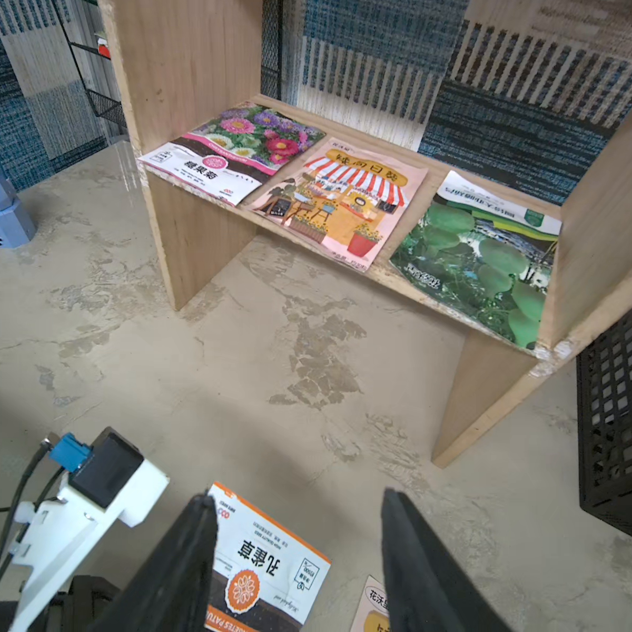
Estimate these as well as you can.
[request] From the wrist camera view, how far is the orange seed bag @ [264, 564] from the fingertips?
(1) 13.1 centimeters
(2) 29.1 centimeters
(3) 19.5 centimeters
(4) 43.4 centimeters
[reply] 3
